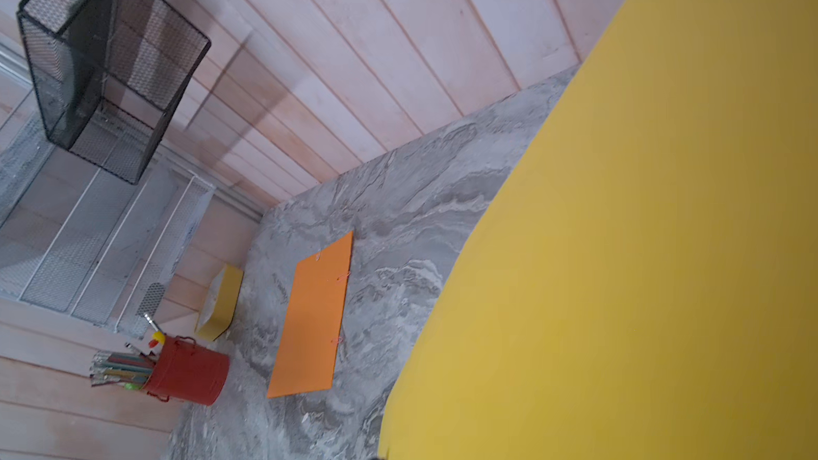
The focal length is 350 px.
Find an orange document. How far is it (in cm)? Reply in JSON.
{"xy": [310, 337], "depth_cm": 48.9}
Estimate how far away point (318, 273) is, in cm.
55.3
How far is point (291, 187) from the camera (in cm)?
75.3
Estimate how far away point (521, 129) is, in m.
0.36
